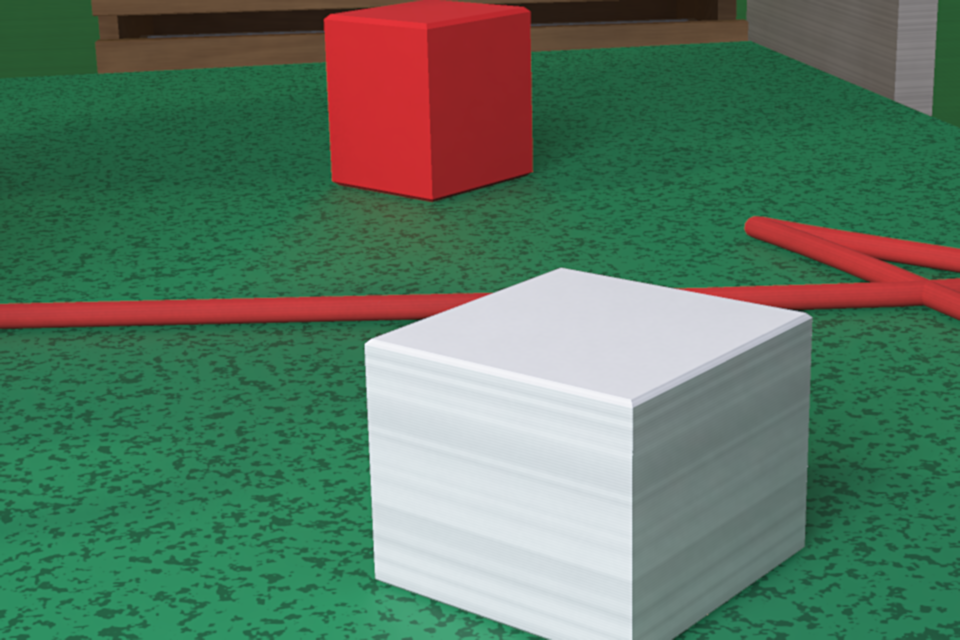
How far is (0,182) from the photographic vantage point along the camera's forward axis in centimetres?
48.6

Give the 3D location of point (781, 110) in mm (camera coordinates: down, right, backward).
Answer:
(-68, 98, -562)

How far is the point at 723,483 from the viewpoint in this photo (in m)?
0.220

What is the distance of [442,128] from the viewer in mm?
446

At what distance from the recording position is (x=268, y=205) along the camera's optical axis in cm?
45.1

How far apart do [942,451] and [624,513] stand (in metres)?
0.091

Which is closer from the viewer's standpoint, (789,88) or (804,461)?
(804,461)

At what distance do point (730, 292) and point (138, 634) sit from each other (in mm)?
163

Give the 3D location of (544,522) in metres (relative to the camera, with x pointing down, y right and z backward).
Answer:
(0.025, 0.008, -0.213)

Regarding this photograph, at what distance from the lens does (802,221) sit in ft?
1.382

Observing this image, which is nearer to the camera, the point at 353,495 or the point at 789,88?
the point at 353,495

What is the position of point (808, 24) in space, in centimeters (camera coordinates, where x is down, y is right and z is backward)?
(-33.2, 36.9, -194.5)

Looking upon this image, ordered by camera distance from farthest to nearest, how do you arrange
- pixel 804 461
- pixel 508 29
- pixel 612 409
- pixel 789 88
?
pixel 789 88 → pixel 508 29 → pixel 804 461 → pixel 612 409

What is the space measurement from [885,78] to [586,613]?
5.272 feet

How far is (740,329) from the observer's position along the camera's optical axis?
0.225m

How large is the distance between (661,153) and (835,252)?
13.2 centimetres

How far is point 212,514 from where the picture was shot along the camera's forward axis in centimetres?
25.9

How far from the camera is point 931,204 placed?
17.11 inches

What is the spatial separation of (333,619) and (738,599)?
0.053m

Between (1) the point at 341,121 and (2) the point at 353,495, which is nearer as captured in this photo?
(2) the point at 353,495

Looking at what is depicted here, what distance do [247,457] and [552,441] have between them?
0.282 feet

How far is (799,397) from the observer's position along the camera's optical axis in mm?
233

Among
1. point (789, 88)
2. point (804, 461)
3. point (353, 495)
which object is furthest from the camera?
point (789, 88)
